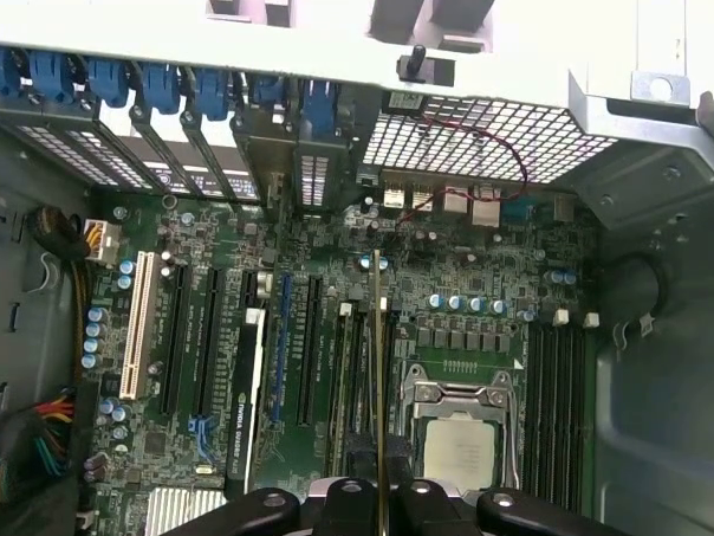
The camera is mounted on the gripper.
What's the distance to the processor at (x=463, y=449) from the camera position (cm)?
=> 28.4 centimeters
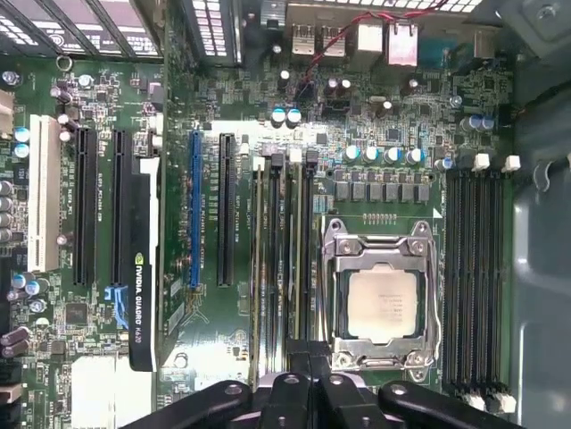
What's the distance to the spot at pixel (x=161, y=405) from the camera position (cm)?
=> 21.1 centimeters
